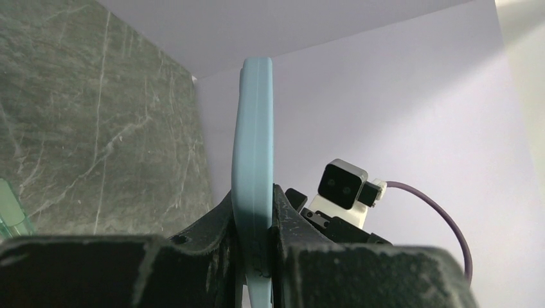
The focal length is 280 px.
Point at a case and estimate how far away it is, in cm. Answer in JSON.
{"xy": [252, 147], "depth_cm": 9.0}
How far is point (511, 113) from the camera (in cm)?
71.2
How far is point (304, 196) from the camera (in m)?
0.28
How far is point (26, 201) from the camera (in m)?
0.31
